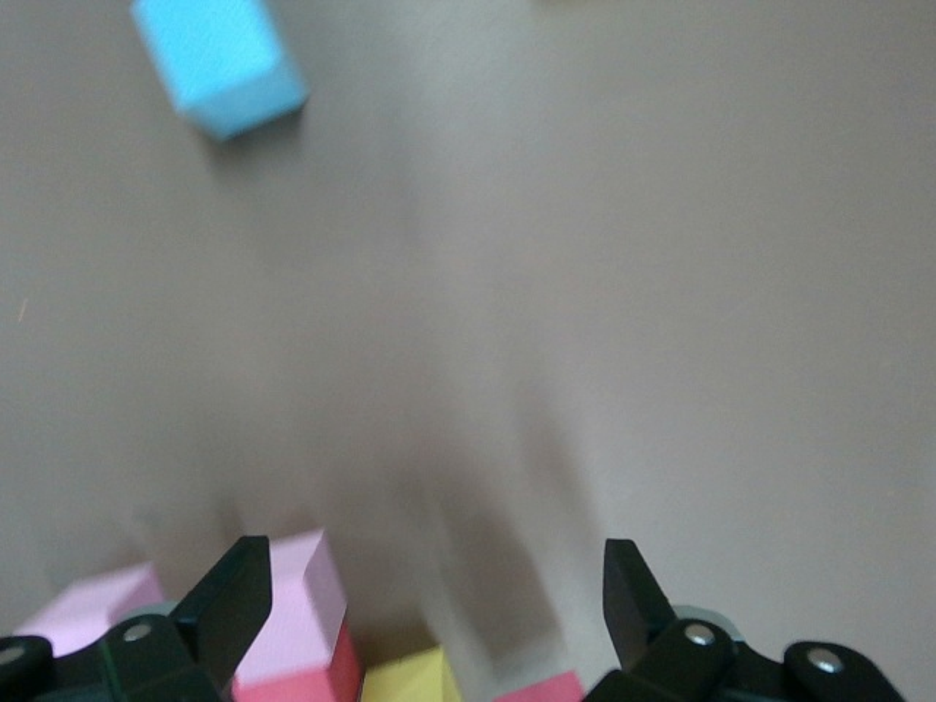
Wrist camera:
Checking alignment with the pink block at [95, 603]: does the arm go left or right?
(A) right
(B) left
B
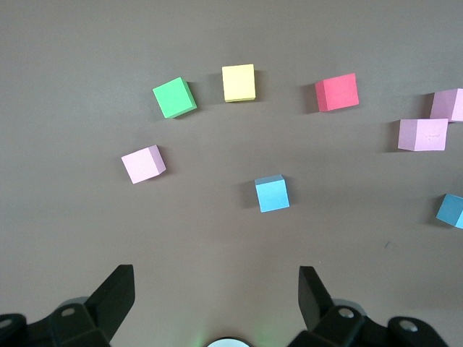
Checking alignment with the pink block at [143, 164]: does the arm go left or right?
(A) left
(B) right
A
